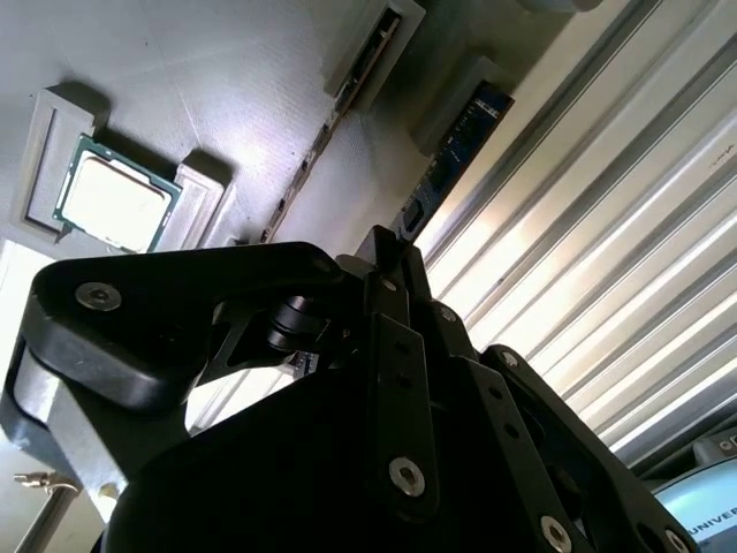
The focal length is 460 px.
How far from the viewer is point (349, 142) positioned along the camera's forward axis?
0.168m

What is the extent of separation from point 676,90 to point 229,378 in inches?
9.27

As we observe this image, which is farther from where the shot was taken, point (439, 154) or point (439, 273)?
point (439, 273)

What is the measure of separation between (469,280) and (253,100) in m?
0.119

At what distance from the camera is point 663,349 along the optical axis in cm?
23.9

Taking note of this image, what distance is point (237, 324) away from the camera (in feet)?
0.317

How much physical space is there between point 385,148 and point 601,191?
0.095 metres

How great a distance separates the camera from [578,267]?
209 millimetres

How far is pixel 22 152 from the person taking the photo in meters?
0.166

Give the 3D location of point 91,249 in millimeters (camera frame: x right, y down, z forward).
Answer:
(-113, -11, 186)

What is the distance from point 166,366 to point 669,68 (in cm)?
19.5

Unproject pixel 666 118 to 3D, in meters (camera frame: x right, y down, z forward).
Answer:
(0.116, -0.061, 0.176)

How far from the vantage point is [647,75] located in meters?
0.167

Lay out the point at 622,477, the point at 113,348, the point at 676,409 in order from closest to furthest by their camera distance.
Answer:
the point at 113,348, the point at 622,477, the point at 676,409

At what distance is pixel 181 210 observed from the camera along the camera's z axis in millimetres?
171

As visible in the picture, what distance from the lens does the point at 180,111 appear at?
0.161 metres

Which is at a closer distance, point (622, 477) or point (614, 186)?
point (622, 477)

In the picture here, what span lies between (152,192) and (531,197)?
149mm

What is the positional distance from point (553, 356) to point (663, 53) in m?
0.143

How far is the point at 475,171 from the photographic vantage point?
0.183 m

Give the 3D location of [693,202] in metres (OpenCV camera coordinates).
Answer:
(0.141, -0.032, 0.194)

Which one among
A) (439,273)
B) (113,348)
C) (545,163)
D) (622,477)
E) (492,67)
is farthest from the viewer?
(439,273)

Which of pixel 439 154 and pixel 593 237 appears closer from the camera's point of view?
pixel 439 154
